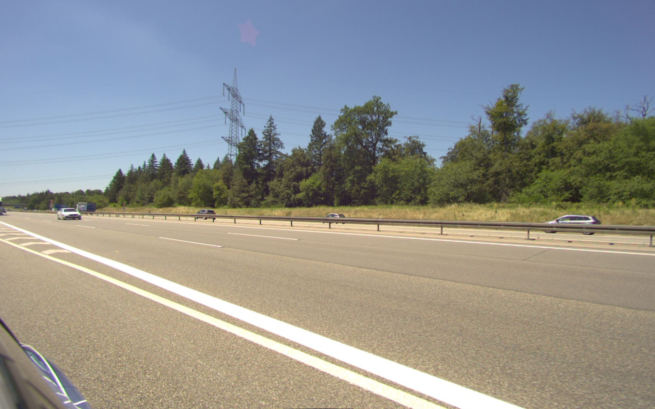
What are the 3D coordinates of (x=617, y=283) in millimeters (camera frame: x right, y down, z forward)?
(5465, 1444, 6296)

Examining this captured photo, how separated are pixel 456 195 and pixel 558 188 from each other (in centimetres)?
1552

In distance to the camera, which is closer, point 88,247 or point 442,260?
point 442,260

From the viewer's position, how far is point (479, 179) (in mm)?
56428

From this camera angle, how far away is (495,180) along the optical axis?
59.6 metres

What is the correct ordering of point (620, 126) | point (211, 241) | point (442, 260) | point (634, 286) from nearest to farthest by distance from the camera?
point (634, 286), point (442, 260), point (211, 241), point (620, 126)

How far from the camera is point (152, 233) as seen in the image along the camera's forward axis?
788 inches

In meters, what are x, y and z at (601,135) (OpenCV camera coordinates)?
(43.93, -10.38, 53.52)

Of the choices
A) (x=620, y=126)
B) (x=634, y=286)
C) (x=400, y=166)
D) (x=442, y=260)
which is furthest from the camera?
(x=400, y=166)

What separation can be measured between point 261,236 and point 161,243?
15.3 ft

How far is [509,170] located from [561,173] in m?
7.66

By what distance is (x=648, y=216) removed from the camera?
29.3 metres

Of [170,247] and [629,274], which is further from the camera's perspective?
[170,247]

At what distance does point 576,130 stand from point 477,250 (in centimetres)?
6164

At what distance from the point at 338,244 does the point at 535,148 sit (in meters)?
76.2

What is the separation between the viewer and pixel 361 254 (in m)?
10.5

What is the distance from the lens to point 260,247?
12.4 meters

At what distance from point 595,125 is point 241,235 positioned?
63.9 m

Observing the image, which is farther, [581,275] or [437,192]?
[437,192]

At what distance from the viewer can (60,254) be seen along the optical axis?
35.6ft

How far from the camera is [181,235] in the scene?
1869 cm

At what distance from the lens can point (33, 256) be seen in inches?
415

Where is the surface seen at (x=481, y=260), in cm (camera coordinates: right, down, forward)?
(419, 146, 896)
